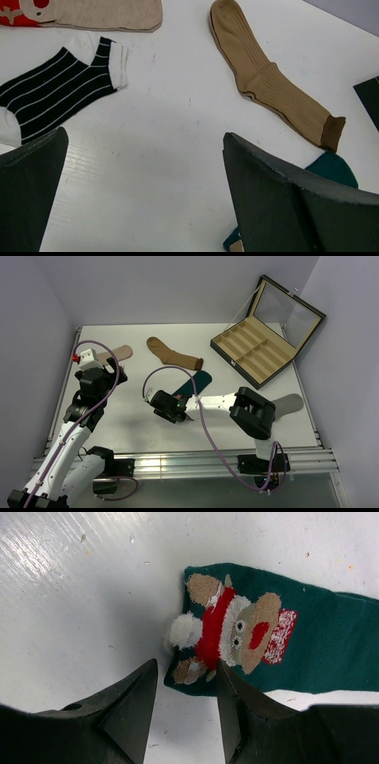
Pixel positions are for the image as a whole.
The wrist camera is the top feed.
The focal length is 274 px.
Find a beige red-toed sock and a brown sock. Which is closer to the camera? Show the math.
Beige red-toed sock: at (79, 2), depth: about 40.0 cm
Brown sock: at (267, 78), depth: about 45.7 cm
Depths: 40.0 < 45.7
Answer: beige red-toed sock
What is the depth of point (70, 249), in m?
0.307
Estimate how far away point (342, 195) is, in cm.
6.6
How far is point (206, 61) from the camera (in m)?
0.444
